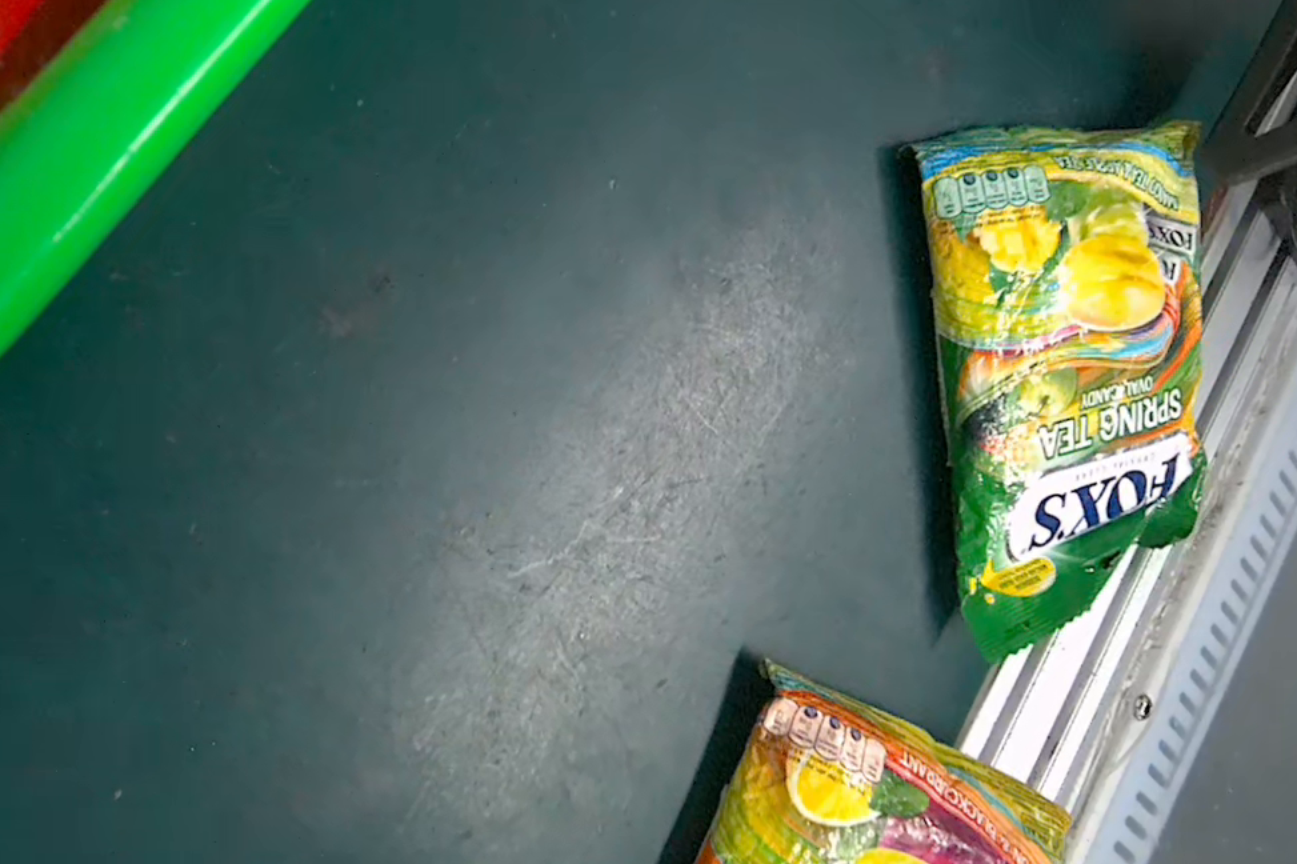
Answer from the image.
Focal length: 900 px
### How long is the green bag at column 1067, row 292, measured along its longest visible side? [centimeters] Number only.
15.2

